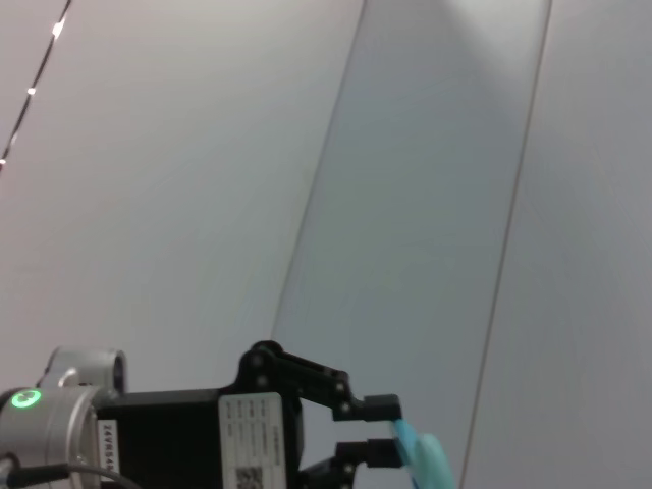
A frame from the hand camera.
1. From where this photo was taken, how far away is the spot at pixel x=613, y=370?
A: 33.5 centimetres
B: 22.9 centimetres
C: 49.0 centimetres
C
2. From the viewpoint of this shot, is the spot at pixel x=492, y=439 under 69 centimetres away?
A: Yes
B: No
A
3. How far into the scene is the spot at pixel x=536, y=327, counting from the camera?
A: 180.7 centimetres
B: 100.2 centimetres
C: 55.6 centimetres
C
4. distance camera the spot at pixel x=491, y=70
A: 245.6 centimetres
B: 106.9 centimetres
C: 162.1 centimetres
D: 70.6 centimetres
D
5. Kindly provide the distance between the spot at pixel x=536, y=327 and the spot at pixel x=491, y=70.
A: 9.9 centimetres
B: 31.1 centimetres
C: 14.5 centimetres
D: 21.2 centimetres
B
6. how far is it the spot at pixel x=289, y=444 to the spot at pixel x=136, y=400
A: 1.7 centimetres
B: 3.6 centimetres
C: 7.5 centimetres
C
